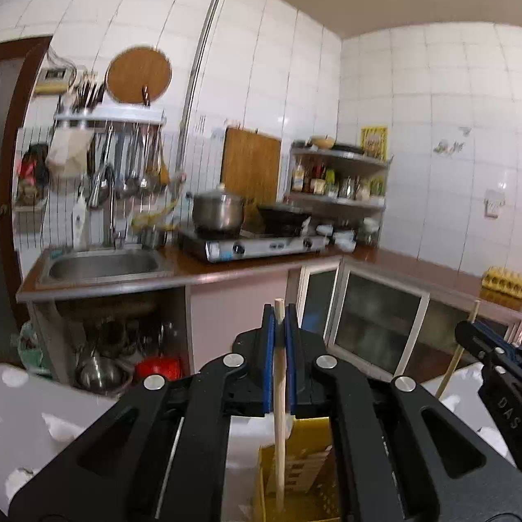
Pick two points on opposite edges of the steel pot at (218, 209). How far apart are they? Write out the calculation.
Real size ≈ 19.9 cm
Opposite edges: (215, 188), (226, 231)
Apparent size = √((226 − 215)² + (231 − 188)²) = 44 px
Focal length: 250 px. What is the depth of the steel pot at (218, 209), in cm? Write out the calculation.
Depth = focal length × real size ÷ apparent size = 250 × 19.9 ÷ 44 = 113.1 cm
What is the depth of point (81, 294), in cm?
58.7
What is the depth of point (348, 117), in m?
1.942
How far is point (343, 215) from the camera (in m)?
2.011
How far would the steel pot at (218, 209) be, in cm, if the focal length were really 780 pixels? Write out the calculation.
Depth = focal length × real size ÷ apparent size = 780 × 19.9 ÷ 44 = 352.8 cm
